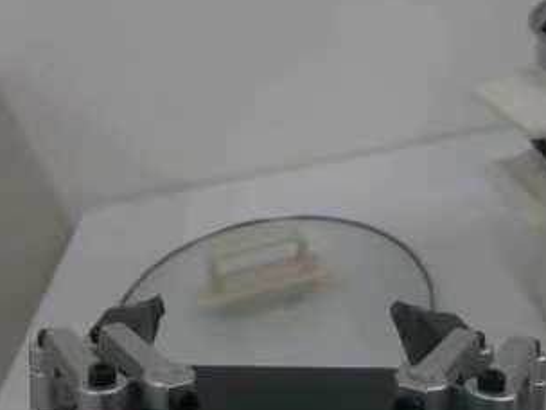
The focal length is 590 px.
Q: Of the spot at (394,196) and the spot at (27,218), which has the smaller depth?
A: The spot at (394,196)
Q: Say which is more distant from the camera: the spot at (478,400) or the spot at (255,31).
A: The spot at (255,31)
Q: How far back from the lens is the spot at (372,313)?
A: About 48.9 centimetres
